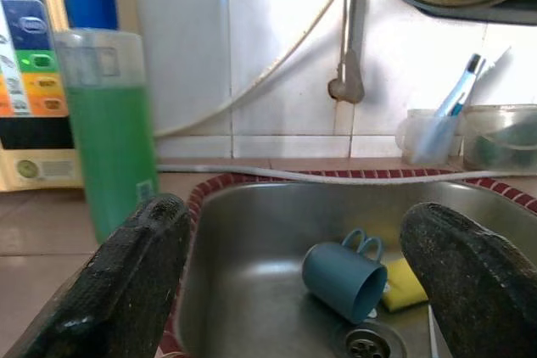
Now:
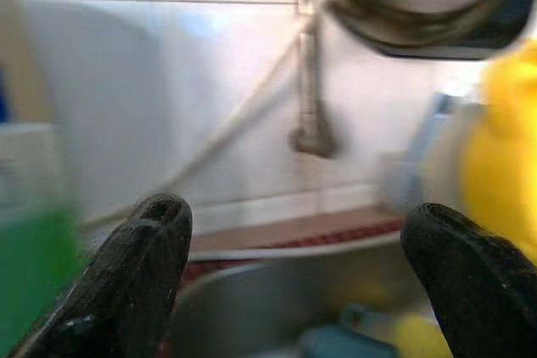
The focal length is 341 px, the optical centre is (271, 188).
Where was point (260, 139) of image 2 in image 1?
[301, 83]
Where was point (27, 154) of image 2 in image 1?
[125, 48]
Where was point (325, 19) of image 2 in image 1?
out of view
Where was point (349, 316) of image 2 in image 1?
[354, 240]
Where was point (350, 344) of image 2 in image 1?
[346, 256]
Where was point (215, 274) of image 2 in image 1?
[245, 185]
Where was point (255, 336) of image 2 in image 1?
[273, 242]
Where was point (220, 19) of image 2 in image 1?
out of view
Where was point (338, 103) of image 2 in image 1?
[376, 58]
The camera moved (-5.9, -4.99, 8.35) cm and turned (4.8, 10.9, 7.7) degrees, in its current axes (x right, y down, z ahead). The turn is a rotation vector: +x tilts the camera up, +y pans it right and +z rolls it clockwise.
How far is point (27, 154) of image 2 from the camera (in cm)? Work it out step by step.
In image 1: (125, 48)
Lens distortion: small
Corrected for the turn = (125, 48) rotated by (-4.8, -10.9, -7.7) degrees = (29, 93)
Shift in y = 93 − 154 = -61 px
Pixels from centre = 93 − 188 = -95 px
Depth = (focal length × move down − pixels from centre × move ahead) / shift = (341 × (-4.99) − (-95) × 8.35) / (-61) = (-1701.59 − (-793.25)) / (-61) = -908.34 / (-61) = 14.9 cm
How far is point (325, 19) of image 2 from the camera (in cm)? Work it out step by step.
In image 1: out of view, so can't triangulate
Estimated depth ≈ 42.2 cm
